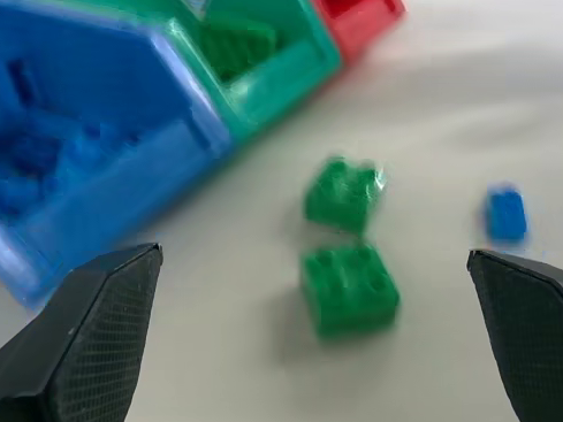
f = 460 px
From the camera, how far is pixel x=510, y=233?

202 mm.

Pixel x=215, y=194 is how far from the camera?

234 mm.

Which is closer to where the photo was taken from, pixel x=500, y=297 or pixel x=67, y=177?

Pixel x=500, y=297.

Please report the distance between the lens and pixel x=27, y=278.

158 mm.

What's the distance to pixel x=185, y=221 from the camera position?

218 mm.

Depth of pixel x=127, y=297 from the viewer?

79 mm.

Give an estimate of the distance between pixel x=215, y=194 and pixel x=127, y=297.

156 mm.

